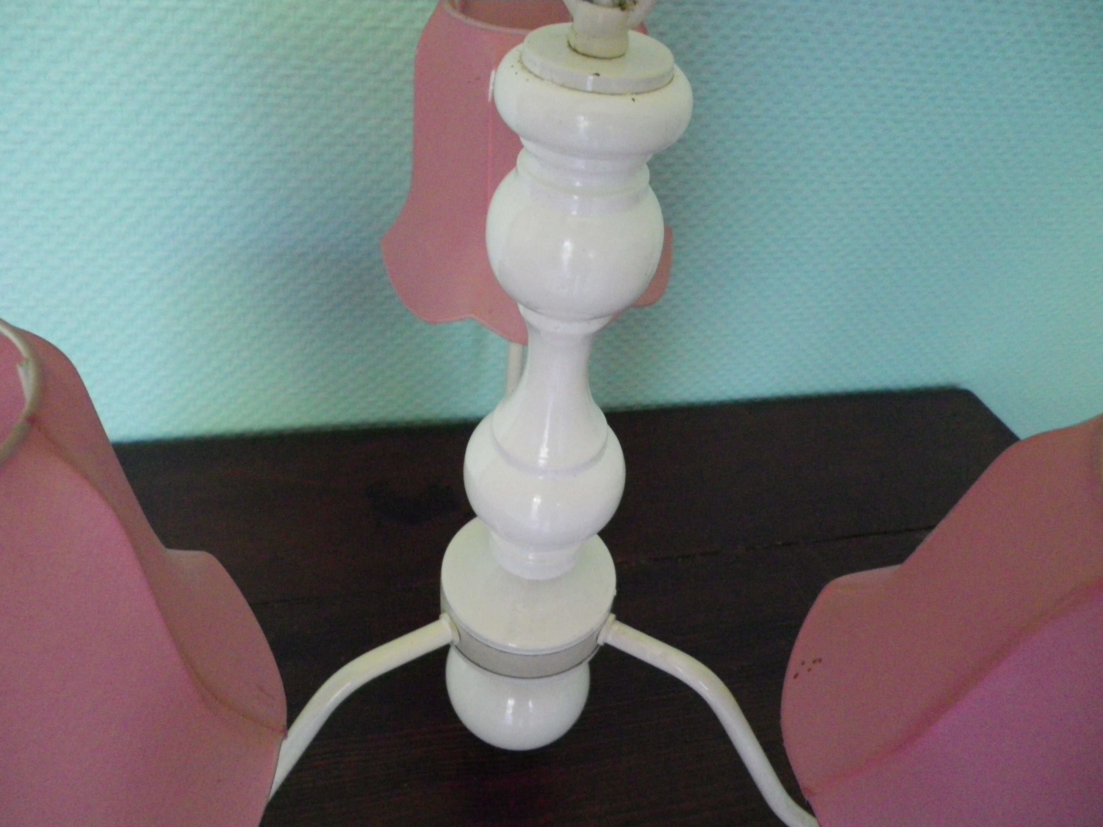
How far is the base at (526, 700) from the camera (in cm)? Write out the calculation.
Edges: (447, 690), (588, 690)
Real size ≈ 6.1 cm
Size in pixels = 588 - 447 = 141 px
Focal length ≈ 890 px
Distance from the camera = focal length × real size / size in pixels = 890 × 6.1 / 141 = 38.5 cm
